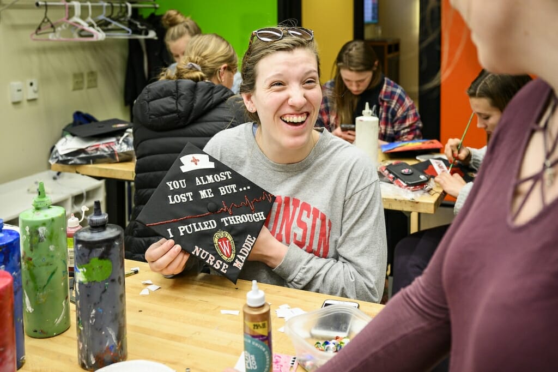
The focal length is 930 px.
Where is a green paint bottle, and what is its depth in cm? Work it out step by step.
Position in the image: (44, 268)
Opposite edges: (42, 182), (46, 336)
Span in pixels = sqrt((46 - 42)**2 + (336 - 182)**2) = 154 px
Actual span ~ 28.0 cm
Depth = focal length * actual span / span in pixels = 930 * 28.0 / 154 = 169.1 cm
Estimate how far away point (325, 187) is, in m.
2.081
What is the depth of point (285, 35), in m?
2.121
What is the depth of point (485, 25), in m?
1.157
